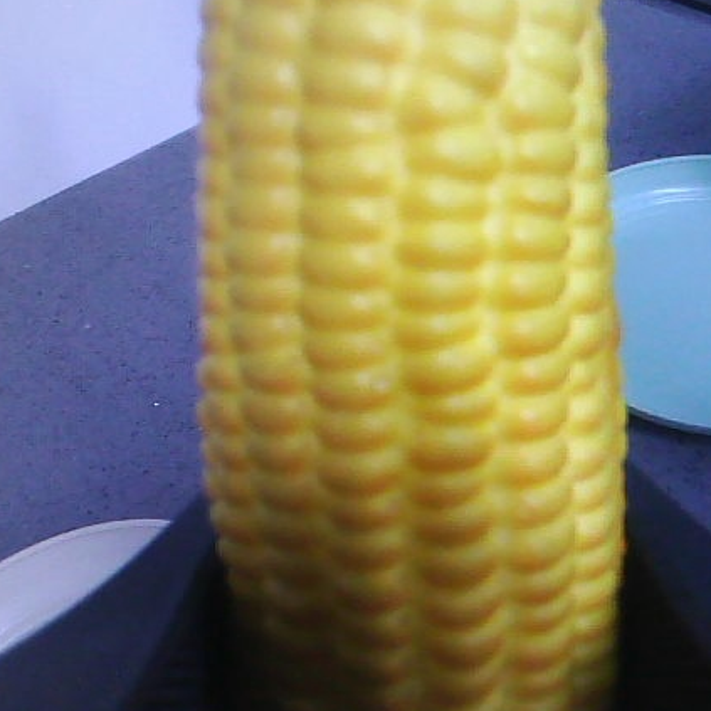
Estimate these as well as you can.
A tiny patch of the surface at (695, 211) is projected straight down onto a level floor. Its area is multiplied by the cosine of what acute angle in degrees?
approximately 8°
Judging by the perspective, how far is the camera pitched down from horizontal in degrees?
approximately 46°
